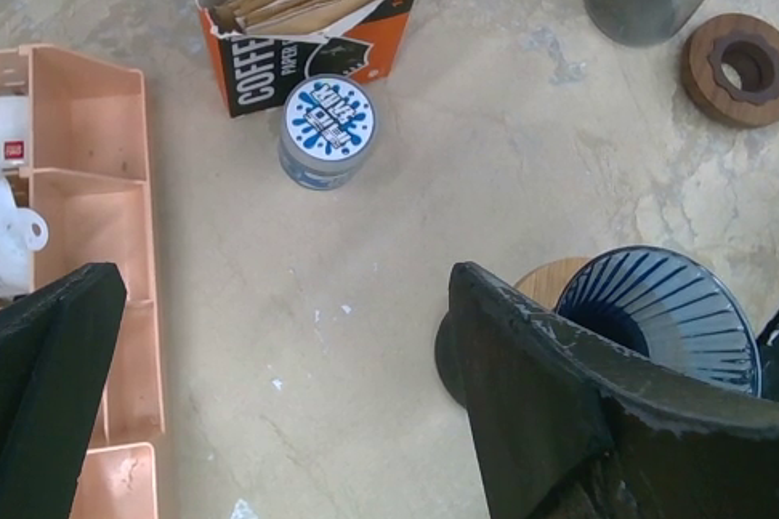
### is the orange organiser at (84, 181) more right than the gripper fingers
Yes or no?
no

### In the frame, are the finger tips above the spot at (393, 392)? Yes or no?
yes

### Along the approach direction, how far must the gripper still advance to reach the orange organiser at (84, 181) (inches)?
7.3 inches

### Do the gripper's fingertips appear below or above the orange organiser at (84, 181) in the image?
below

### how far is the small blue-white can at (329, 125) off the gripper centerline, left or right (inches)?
right 0.8 inches

